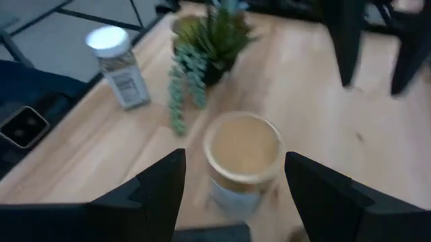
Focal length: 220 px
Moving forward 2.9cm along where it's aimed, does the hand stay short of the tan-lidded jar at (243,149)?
Yes
